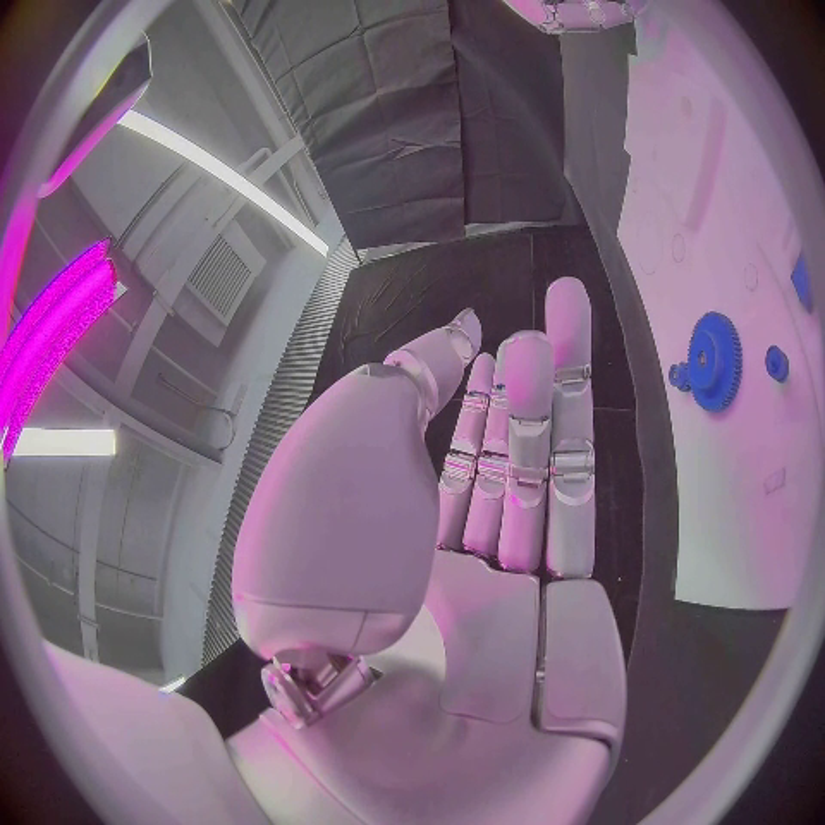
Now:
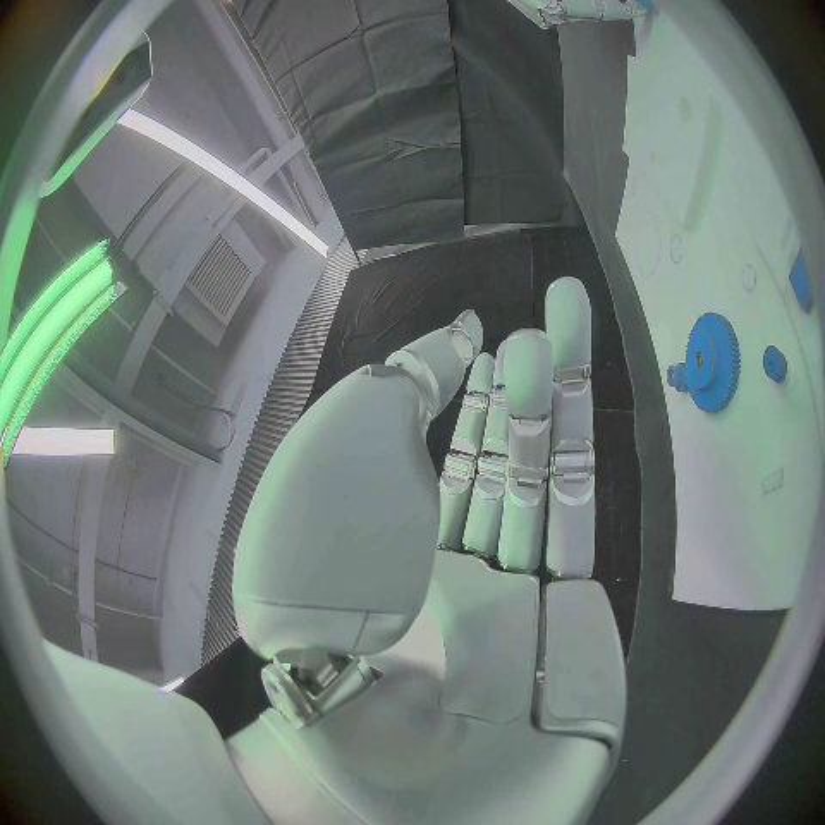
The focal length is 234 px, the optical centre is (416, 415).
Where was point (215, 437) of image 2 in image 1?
[216, 437]
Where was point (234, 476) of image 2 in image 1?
[235, 477]
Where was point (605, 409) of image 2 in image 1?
[606, 409]
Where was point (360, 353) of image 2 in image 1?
[360, 353]
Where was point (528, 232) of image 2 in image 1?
[529, 231]
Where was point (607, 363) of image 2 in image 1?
[608, 362]
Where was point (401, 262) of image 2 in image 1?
[401, 261]
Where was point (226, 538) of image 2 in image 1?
[226, 538]
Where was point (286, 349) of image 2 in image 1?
[286, 349]
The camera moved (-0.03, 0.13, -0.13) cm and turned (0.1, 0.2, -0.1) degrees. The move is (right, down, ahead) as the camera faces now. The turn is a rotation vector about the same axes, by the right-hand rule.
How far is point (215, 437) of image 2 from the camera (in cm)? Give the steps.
Same point in image 1: (216, 437)
Lens distortion: too large to triangulate
Estimated depth ~ 121.9 cm
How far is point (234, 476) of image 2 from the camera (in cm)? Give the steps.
Same point in image 1: (235, 477)
Lens distortion: too large to triangulate
Estimated depth ~ 107.9 cm
